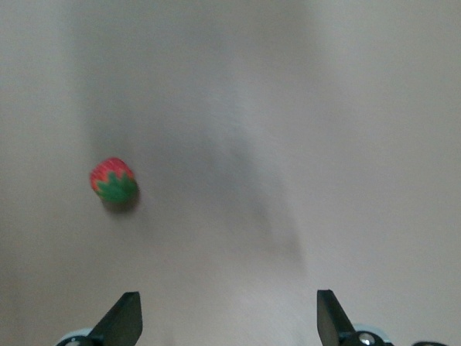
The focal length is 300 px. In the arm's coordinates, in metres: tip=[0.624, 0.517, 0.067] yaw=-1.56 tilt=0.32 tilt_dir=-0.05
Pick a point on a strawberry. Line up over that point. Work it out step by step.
Strawberry: at (112, 179)
Where the gripper would land: (233, 283)
Gap right in the picture ≈ -0.086 m
Gap up in the picture ≈ 0.075 m
Picture right, in the arm's axes = (cos(yaw), sin(yaw)) = (cos(-1.56), sin(-1.56)) = (0.011, -1.000)
Picture up, in the arm's axes = (-sin(yaw), cos(yaw)) = (1.000, 0.011)
Move = gap right × picture right + gap up × picture up = -0.086 × (0.011, -1.000) + 0.075 × (1.000, 0.011) = (0.074, 0.087) m
Target = tip + move = (0.624, 0.517) + (0.074, 0.087) = (0.698, 0.604) m
Distance to move = √(0.074² + 0.087²) = 0.114 m
Lined up before moving (within 0.02 m)? 0.114 ≥ 0.02, so no
